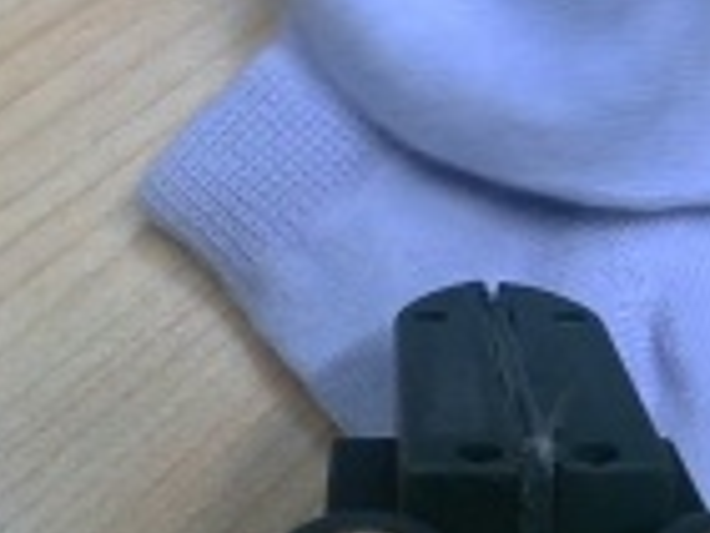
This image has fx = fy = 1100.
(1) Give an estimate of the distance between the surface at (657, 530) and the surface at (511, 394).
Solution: 0.015 metres
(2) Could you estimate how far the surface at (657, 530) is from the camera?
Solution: 0.065 metres
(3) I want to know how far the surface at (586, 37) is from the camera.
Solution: 0.122 metres
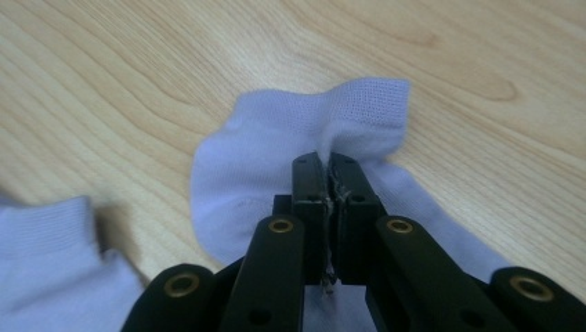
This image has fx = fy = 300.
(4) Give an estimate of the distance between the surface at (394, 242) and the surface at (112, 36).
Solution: 0.150 metres
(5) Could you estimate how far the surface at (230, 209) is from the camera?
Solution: 0.098 metres
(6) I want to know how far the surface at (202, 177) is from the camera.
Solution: 0.102 metres
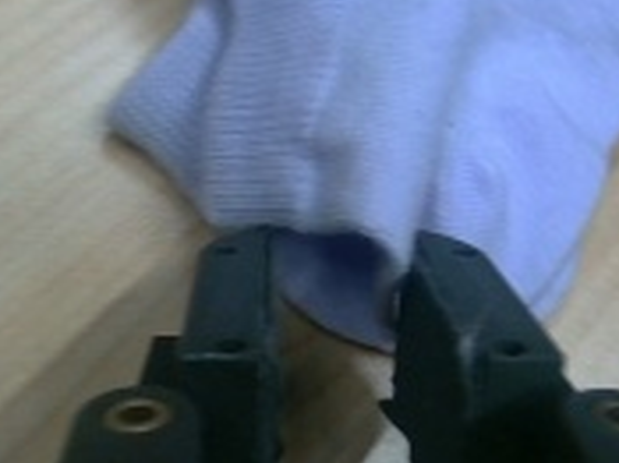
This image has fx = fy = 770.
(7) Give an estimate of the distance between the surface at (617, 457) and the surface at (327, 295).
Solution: 0.046 metres
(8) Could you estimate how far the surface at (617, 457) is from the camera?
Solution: 0.063 metres
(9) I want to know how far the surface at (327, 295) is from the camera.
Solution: 0.102 metres
